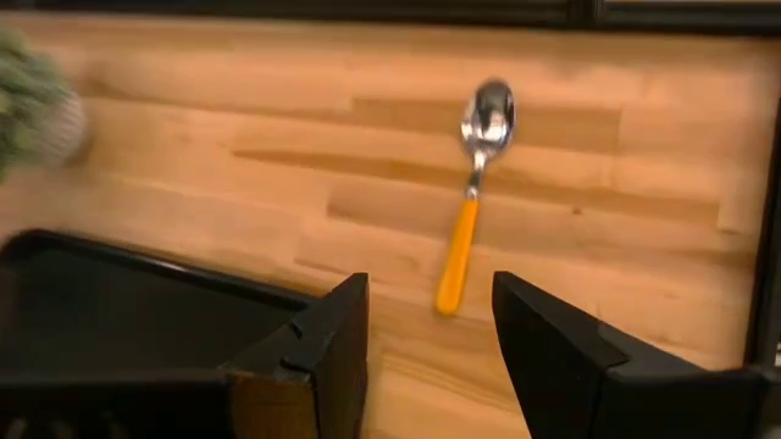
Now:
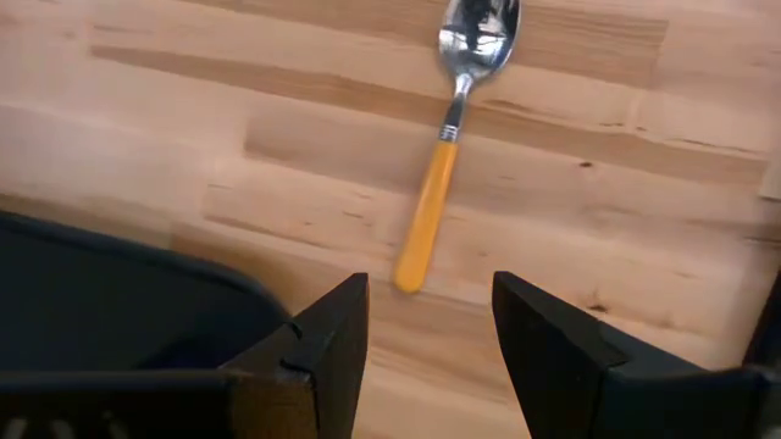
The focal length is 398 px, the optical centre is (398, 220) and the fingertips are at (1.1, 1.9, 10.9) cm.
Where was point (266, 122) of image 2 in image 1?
[343, 193]
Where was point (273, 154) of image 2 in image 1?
[347, 215]
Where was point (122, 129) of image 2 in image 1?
[245, 203]
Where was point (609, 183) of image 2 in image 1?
[597, 224]
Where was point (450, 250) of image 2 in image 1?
[478, 281]
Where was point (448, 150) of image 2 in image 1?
[472, 206]
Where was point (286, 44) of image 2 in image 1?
[358, 141]
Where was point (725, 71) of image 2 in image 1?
[671, 140]
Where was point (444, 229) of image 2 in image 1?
[472, 265]
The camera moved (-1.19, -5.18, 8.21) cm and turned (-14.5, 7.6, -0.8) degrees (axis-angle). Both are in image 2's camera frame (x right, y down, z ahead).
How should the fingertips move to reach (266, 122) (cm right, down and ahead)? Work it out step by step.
Same point in image 1: (343, 193)
Lens distortion: small
Without the rotation = (343, 193) rotated by (14.5, -7.6, 0.8) degrees = (284, 84)
Shift in y = 84 − 122 = -38 px
Pixels from centre = 84 − 220 = -136 px
Depth = (focal length × move down − pixels from centre × move ahead) / shift = (398 × (-5.18) − (-136) × 8.21) / (-38) = (-2061.64 − (-1116.56)) / (-38) = -945.08 / (-38) = 24.9 cm
Right of the camera = (x − centre x) × depth / focal length = (266 − 398) × 24.9 / 398 = -8.3 cm
Down from the camera = (y − centre y) × depth / focal length = (122 − 220) × 24.9 / 398 = -6.1 cm
From the fingertips = (right, down, depth) − fingertips = (-8.3, -6.1, 24.9) − (1.1, 1.9, 10.9) = (-9.4, -8.0, 14.0) cm
Between the fingers? no
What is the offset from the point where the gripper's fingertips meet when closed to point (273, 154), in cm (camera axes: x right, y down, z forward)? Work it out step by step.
Same point in image 1: (347, 215)
Lens distortion: small
Without the rotation = (347, 215) rotated by (14.5, -7.6, 0.8) degrees = (290, 109)
Shift in y = 109 − 154 = -45 px
Pixels from centre = 109 − 220 = -111 px
Depth = (focal length × move down − pixels from centre × move ahead) / shift = (398 × (-5.18) − (-111) × 8.21) / (-45) = (-2061.64 − (-911.31)) / (-45) = -1150.33 / (-45) = 25.6 cm
Right of the camera = (x − centre x) × depth / focal length = (273 − 398) × 25.6 / 398 = -8.0 cm
Down from the camera = (y − centre y) × depth / focal length = (154 − 220) × 25.6 / 398 = -4.2 cm
From the fingertips = (right, down, depth) − fingertips = (-8.0, -4.2, 25.6) − (1.1, 1.9, 10.9) = (-9.1, -6.1, 14.7) cm
Between the fingers? no
